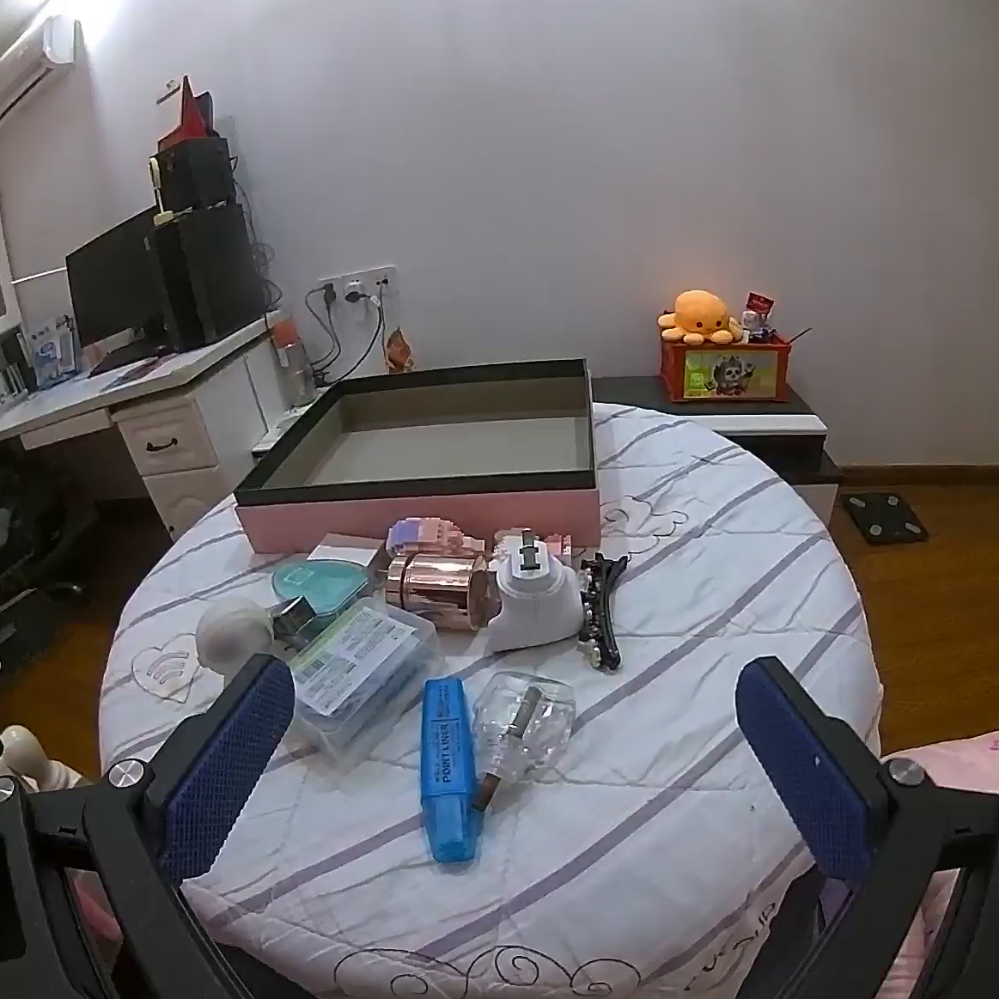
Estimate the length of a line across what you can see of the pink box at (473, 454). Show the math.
True size: about 29.8 cm
Opposite edges: (262, 460), (592, 452)
Apparent size = sqrt((592 - 262)^2 + (460 - 452)^2) = 330 px
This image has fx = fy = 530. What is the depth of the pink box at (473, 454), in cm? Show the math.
Distance = focal length * true size / apparent size = 530 * 29.8 / 330 = 47.9 cm
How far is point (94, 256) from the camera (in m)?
1.184
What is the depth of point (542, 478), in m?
0.345
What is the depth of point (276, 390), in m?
1.415
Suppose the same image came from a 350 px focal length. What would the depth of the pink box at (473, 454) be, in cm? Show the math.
Distance = focal length * true size / apparent size = 350 * 29.8 / 330 = 31.6 cm
